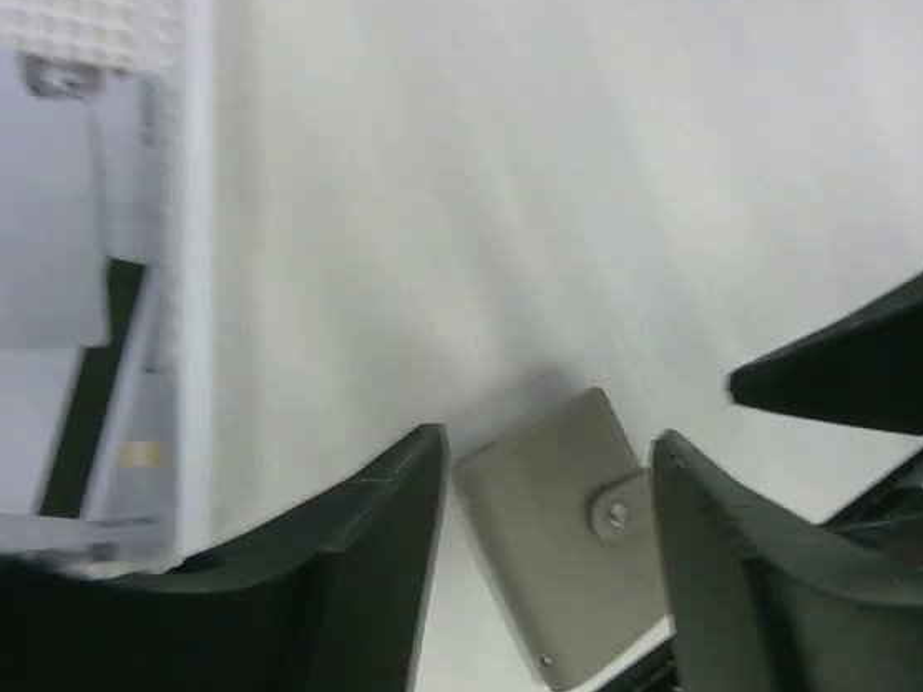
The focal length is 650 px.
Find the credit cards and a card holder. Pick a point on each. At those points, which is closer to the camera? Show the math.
Credit cards: pixel (50, 229), depth: about 21.3 cm
Card holder: pixel (556, 553), depth: about 26.6 cm
Comparison: 21.3 < 26.6
Closer to the camera: credit cards
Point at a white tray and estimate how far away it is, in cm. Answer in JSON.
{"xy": [183, 296], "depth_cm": 23.1}
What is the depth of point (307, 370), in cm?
24.7
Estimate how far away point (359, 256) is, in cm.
26.3
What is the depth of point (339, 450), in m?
0.248
